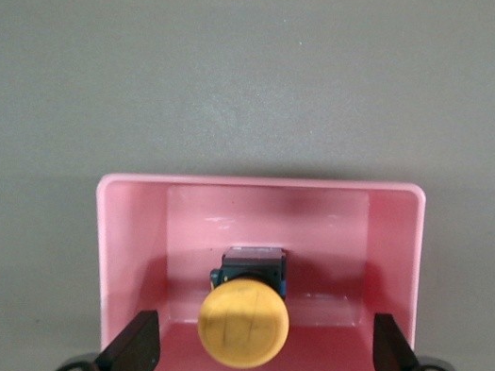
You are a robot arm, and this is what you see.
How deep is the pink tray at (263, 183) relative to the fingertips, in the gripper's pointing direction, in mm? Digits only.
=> 7
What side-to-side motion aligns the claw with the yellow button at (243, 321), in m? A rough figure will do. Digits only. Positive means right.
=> -0.01
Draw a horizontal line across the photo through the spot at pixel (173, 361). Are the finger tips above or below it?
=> above
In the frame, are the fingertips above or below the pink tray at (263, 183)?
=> below
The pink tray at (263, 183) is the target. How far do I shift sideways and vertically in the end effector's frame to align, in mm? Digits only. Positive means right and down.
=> [-3, -62]
